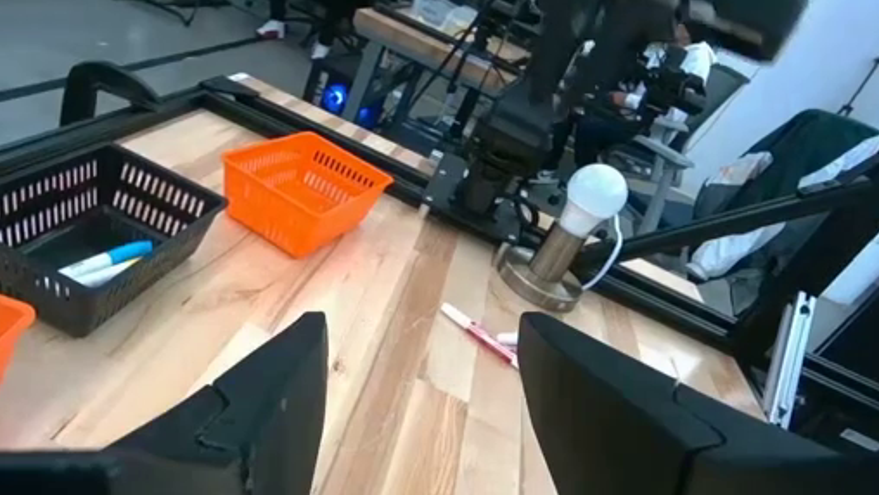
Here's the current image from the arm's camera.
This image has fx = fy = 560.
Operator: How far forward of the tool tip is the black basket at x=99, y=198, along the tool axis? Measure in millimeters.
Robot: About 333 mm.
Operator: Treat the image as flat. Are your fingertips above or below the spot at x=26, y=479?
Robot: Above.
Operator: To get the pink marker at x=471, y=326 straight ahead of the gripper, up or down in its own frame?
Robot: Down.
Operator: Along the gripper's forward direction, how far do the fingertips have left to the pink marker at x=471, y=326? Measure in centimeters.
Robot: About 35.5 cm.
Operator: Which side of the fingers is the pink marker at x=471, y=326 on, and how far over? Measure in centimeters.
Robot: Right by 7.3 cm.
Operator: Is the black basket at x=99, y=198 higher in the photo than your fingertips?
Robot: Yes.
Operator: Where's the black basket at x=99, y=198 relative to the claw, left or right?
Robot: Left.
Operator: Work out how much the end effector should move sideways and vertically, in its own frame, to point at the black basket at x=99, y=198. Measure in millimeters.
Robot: Left by 233 mm / down by 62 mm.
